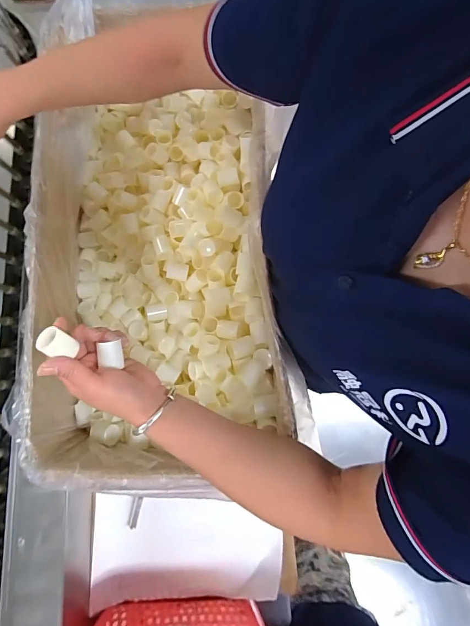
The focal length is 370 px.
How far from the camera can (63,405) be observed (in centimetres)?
52.3

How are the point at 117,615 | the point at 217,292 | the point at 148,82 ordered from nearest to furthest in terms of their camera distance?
the point at 148,82 → the point at 217,292 → the point at 117,615

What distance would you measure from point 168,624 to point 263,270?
1.988 ft

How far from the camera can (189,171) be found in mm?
587

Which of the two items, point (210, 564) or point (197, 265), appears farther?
point (210, 564)

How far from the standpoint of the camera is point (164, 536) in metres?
0.750

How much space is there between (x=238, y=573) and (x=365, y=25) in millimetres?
847

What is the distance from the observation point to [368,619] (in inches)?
30.86

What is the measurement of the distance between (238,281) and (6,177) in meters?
0.425

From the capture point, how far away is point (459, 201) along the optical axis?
19.7 cm

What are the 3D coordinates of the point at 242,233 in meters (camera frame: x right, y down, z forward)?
(0.009, -0.128, 0.557)

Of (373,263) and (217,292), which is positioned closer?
(373,263)

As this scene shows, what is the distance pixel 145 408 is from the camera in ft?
1.272

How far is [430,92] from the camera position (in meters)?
0.181

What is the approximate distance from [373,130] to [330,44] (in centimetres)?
6.2

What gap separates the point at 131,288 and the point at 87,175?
217 millimetres

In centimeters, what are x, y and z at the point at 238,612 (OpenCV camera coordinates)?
(0.0, 50.4, 70.2)

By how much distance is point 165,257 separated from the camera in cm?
57.6

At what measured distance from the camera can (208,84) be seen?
375 millimetres

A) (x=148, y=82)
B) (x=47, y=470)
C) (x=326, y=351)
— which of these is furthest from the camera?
(x=47, y=470)

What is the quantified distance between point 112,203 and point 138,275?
0.129 meters

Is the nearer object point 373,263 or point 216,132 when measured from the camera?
point 373,263

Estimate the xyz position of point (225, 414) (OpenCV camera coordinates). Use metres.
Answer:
(-0.016, 0.126, 0.497)
